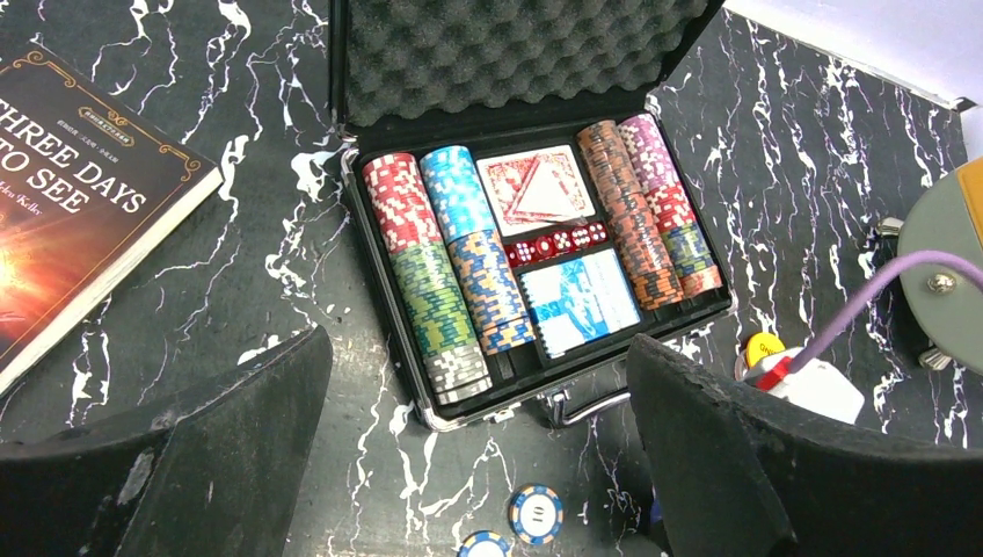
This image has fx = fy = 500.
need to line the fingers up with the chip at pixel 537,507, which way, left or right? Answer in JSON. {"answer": "right"}
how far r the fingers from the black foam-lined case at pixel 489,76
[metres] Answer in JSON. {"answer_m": 0.273}
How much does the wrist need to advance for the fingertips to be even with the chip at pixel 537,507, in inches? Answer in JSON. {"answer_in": 1.0}
